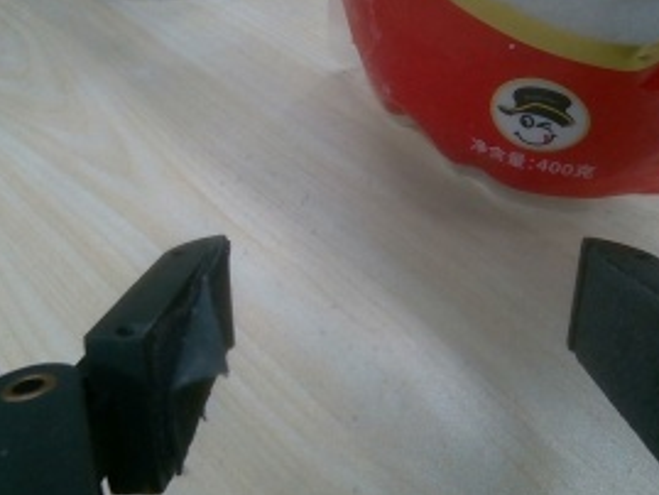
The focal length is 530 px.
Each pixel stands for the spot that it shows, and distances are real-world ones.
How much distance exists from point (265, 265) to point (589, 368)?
0.090 metres

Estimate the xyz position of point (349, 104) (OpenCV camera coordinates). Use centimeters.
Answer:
(0.7, -5.0, 18.5)

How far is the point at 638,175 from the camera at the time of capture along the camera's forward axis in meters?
0.126

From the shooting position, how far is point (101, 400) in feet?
0.217

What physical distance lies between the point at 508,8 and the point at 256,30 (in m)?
0.135

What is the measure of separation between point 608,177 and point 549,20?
4.8 centimetres

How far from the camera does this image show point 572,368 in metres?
0.128

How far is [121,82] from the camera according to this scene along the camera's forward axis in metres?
0.204

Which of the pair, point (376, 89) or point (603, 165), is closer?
point (603, 165)

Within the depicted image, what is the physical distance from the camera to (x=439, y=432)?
12.4 centimetres

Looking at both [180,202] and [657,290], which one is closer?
[657,290]

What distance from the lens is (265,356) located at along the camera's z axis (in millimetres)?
139

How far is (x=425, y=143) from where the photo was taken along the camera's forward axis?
0.172 metres

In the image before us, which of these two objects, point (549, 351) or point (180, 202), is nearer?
point (549, 351)

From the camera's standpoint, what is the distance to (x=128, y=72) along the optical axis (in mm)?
207

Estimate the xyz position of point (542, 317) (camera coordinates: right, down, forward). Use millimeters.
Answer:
(55, 18, 136)

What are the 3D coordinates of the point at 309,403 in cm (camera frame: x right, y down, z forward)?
(-0.5, 3.8, 13.1)

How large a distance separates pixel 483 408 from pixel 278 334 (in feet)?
0.180

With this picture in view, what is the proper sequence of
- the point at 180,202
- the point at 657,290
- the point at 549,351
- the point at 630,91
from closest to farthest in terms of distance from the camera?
the point at 657,290 < the point at 630,91 < the point at 549,351 < the point at 180,202

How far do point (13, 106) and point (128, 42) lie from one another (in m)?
0.050

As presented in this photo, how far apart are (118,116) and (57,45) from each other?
5.8 cm

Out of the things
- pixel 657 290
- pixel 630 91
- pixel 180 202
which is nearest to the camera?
pixel 657 290

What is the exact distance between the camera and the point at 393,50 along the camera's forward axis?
0.135m
